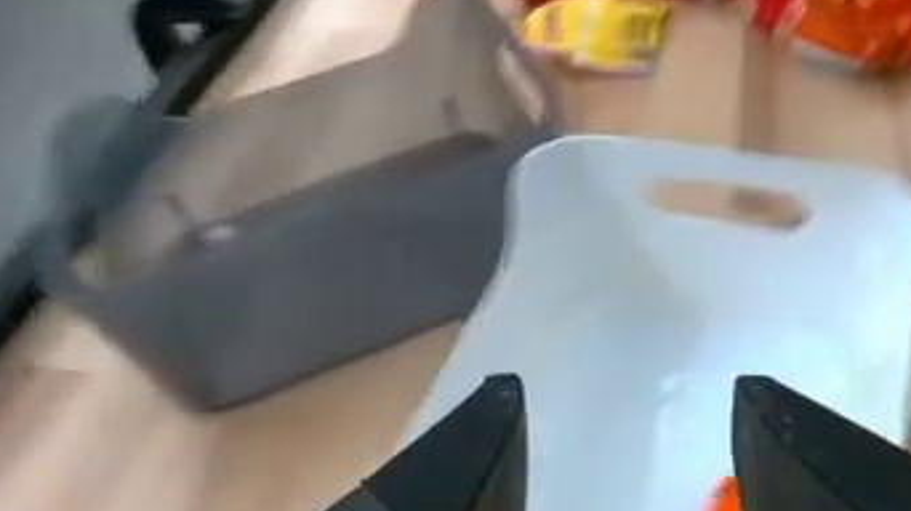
How far must the fingertips go to be at the translucent grey bin located at (275, 235)? Tell me briefly. Answer: I'd put it at 21.7cm.
To grab the white tray located at (648, 302), do I steer left or right? Tell me briefly. Answer: Right, no doubt.
remaining gripper advance to the white tray located at (648, 302)? Tell me briefly. Answer: Still 22.5cm.
